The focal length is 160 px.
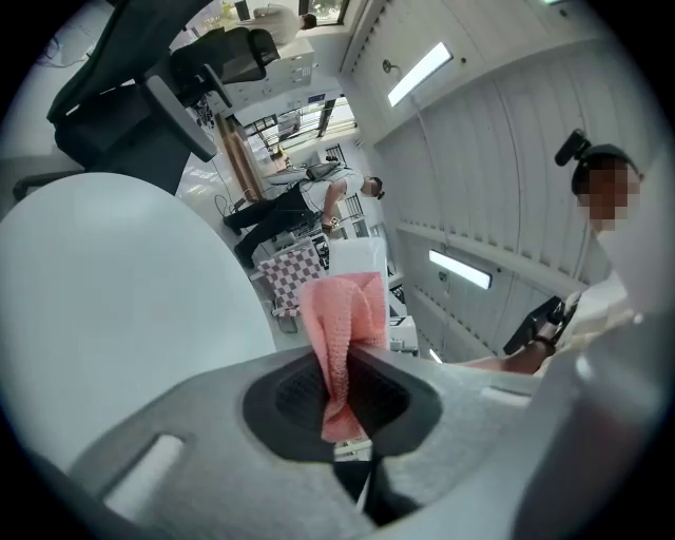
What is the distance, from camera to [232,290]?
0.31m

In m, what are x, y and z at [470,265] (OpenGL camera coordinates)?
(1.810, 0.013, -1.793)

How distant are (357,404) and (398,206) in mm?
3998

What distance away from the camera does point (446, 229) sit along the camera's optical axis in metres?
2.39

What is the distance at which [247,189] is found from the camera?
7.914 feet

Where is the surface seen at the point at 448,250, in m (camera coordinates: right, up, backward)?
(2.015, 0.285, -2.538)

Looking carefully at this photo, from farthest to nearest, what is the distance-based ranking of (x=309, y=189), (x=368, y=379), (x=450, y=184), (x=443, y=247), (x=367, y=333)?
(x=443, y=247)
(x=450, y=184)
(x=309, y=189)
(x=367, y=333)
(x=368, y=379)

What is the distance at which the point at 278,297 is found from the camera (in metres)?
1.77

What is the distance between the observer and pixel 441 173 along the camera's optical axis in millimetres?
1975

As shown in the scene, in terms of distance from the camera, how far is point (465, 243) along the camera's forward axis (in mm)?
1974

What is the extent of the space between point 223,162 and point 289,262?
78.43 inches

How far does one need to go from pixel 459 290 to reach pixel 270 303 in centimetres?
330.6

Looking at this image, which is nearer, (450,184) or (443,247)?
(450,184)

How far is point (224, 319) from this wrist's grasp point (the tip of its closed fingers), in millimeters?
261

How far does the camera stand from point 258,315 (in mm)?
368

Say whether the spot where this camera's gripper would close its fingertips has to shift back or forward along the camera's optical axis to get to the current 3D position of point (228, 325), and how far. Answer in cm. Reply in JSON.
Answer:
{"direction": "forward", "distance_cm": 14.4}

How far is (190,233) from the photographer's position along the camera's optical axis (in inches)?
9.04

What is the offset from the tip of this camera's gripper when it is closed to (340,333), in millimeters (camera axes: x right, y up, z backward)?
(-6, 13, 19)

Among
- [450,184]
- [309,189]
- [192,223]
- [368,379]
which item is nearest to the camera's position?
[368,379]

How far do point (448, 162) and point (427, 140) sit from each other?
500 millimetres

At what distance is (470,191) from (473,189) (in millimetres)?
47

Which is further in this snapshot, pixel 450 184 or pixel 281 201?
pixel 450 184

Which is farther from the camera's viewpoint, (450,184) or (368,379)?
(450,184)

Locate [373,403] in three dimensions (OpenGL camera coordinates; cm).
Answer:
(2.0, -7.5, -7.0)

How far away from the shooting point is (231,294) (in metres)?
0.30

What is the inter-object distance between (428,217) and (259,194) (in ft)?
10.50

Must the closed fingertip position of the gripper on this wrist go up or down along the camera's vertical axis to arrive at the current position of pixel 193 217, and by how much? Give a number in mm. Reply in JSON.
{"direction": "up", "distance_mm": 150}
